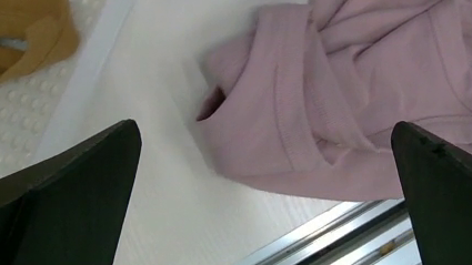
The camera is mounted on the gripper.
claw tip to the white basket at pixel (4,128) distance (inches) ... 11
